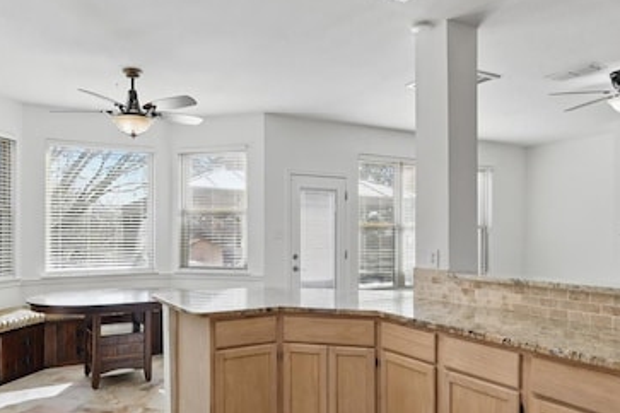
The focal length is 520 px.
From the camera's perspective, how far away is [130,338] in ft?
15.0

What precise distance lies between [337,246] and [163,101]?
3.08 m

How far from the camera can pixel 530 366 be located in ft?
7.13

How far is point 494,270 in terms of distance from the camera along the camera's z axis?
814 centimetres

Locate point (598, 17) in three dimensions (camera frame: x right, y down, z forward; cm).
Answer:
(185, -121, 358)

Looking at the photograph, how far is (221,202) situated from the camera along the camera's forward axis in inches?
244

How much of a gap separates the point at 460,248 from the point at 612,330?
1.12 meters

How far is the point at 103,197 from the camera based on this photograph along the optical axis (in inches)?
231

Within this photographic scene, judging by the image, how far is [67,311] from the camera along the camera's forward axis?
4.30 m

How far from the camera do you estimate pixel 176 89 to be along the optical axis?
5.07m

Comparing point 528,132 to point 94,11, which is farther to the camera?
point 528,132

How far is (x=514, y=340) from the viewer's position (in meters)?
2.21

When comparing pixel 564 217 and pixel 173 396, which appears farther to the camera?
pixel 564 217

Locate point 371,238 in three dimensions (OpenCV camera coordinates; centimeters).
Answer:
(80, 43, 697)

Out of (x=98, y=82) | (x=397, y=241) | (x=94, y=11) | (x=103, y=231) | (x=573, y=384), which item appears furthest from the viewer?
(x=397, y=241)

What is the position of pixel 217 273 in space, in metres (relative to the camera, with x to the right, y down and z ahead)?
(-1.12, 0.82, 6.10)

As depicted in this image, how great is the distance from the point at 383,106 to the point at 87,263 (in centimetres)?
381

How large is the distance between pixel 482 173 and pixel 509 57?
4.02 m

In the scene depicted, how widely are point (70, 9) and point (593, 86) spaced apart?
4.64 m

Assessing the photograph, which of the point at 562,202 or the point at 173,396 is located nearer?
the point at 173,396

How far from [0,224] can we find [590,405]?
17.6 feet

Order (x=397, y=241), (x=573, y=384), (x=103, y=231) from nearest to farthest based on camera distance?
(x=573, y=384) → (x=103, y=231) → (x=397, y=241)

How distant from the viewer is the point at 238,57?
4.20 m
